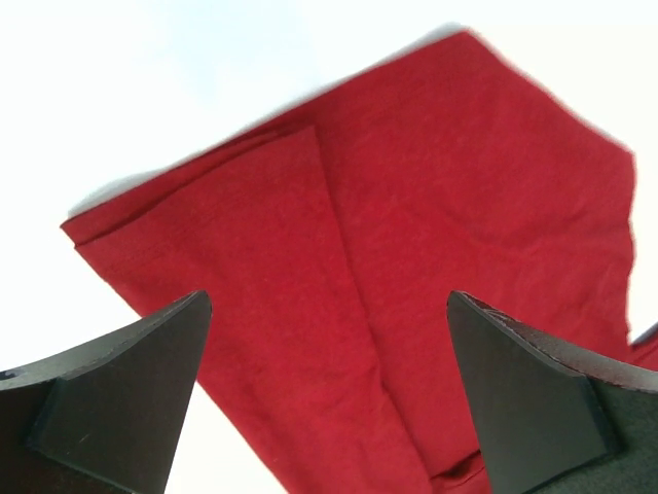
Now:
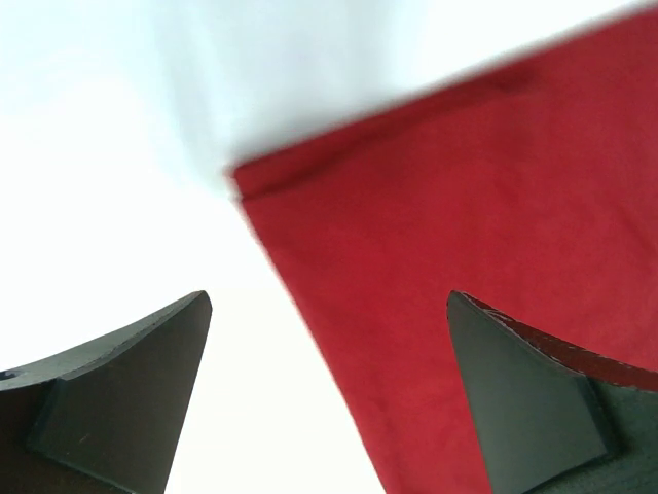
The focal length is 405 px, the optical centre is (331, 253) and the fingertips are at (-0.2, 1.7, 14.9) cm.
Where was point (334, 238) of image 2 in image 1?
[161, 269]
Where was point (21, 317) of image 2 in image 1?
out of view
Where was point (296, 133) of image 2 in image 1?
[109, 189]
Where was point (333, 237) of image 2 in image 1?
[159, 268]
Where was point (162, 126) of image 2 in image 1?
out of view
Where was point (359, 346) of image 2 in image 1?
[224, 362]
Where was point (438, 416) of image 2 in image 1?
[326, 422]
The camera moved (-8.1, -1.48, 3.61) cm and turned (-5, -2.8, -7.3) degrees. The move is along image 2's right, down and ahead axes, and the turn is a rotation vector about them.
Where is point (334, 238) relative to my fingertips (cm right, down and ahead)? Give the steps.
Same point in image 1: (161, 269)
Lens distortion: small
Without the rotation = (161, 269) rotated by (5, 2.8, 7.3) degrees = (185, 214)
Disparity in x = 185 - 334 = -149 px
Pixels from centre = 185 - 331 = -146 px
Depth = (focal length * move right - pixels from centre * move ahead) / disparity = (405 * (-8.1) - (-146) * 3.61) / (-149) = (-3280.5 - (-527.06)) / (-149) = -2753.44 / (-149) = 18.5 cm
Right of the camera = (x - centre x) * depth / focal length = (334 - 331) * 18.5 / 405 = 0.1 cm
Down from the camera = (y - centre y) * depth / focal length = (238 - 253) * 18.5 / 405 = -0.7 cm
Offset = (right, down, depth) - fingertips = (0.1, -0.7, 18.5) - (-0.2, 1.7, 14.9) = (0.3, -2.4, 3.6) cm
Would closing now pinch that exact spot? no
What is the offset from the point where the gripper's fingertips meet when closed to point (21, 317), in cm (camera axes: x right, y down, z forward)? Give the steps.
Same point in image 1: out of view, so can't triangulate
Depth by eye: about 18.5 cm
Right of the camera: about -14.4 cm
Down from the camera: about 3.0 cm
Offset = (right, down, depth) - fingertips = (-14.4, 3.0, 18.5) - (-0.2, 1.7, 14.9) = (-14.2, 1.3, 3.6) cm
Would closing now pinch that exact spot? no
